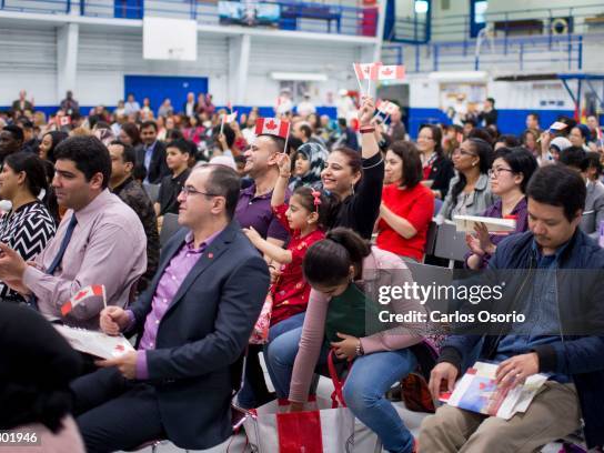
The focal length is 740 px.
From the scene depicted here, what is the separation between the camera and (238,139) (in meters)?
8.54

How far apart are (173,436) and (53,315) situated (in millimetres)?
903

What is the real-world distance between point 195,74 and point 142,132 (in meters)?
11.7

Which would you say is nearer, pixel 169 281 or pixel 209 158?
pixel 169 281

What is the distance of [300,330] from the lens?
348 centimetres

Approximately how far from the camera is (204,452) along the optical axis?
11.5 feet

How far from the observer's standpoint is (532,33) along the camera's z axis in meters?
21.3

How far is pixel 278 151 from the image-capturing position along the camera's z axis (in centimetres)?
441

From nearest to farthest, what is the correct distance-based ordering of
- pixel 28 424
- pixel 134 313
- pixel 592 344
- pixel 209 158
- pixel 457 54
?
1. pixel 28 424
2. pixel 592 344
3. pixel 134 313
4. pixel 209 158
5. pixel 457 54

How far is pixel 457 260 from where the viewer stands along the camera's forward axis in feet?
15.6

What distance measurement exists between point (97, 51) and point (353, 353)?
1668 centimetres

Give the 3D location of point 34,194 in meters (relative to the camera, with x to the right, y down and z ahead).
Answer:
(-1.36, -0.16, 3.80)

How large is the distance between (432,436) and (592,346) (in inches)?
24.0

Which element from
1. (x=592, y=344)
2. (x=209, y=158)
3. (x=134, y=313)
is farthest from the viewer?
(x=209, y=158)

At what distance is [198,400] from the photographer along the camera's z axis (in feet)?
8.58

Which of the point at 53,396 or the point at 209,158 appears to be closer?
the point at 53,396

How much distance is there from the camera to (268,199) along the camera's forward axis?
425cm

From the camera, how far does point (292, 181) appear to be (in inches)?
206

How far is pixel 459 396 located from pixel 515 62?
1940 cm

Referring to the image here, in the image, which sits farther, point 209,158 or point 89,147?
point 209,158

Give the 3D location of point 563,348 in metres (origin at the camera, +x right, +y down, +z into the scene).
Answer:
(0.86, 0.40, 2.45)

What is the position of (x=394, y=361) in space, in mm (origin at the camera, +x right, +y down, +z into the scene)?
(395, 574, 3163)

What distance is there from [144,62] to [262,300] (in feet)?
57.8
